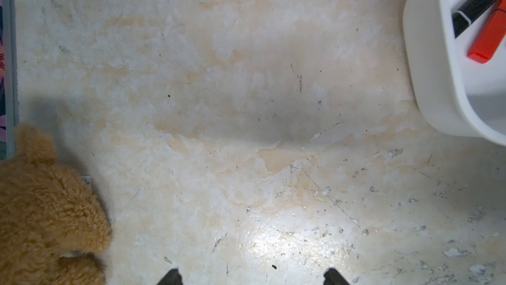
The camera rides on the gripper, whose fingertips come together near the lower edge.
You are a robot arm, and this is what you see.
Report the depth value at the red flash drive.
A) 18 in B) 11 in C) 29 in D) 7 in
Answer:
D) 7 in
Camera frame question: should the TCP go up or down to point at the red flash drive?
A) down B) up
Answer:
B) up
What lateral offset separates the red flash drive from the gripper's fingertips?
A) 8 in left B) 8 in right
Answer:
B) 8 in right
